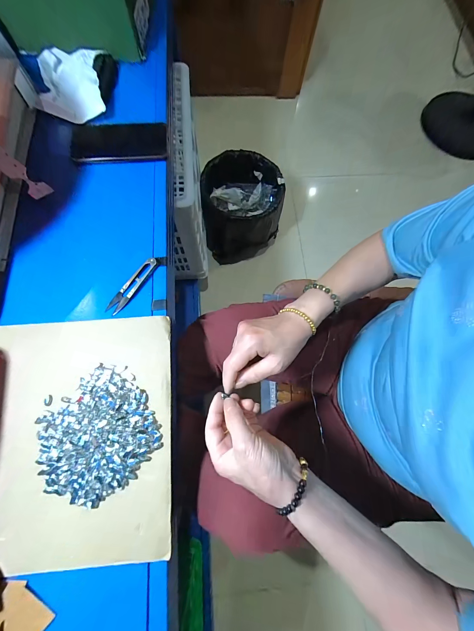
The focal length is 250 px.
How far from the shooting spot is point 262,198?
2.909 ft

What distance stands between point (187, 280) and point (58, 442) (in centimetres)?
69.5

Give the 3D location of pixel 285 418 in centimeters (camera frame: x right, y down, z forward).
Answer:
(8.9, 19.1, 45.7)

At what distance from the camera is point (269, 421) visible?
1.508 feet

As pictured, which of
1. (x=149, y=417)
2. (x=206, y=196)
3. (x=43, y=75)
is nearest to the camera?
(x=149, y=417)

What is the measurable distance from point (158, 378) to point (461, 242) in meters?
0.362

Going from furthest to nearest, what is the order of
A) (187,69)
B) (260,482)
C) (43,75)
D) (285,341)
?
1. (187,69)
2. (43,75)
3. (285,341)
4. (260,482)

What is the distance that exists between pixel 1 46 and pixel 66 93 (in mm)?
147

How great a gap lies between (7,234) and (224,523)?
525mm

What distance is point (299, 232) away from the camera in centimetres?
136.5

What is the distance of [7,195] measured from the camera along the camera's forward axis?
38.2cm

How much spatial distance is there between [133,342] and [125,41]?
0.580 metres

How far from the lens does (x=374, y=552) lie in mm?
223

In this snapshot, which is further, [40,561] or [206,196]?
[206,196]

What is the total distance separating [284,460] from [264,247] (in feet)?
3.109

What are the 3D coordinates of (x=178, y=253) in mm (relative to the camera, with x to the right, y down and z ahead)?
(-182, -193, 771)

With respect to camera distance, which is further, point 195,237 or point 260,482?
point 195,237

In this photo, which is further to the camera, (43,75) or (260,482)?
(43,75)

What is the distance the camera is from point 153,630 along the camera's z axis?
308mm

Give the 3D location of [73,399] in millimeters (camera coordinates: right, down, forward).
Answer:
(-211, 109, 319)

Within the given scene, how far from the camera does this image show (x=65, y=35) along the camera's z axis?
0.497 m

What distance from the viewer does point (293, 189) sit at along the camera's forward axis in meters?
1.212

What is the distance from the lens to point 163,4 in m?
0.532
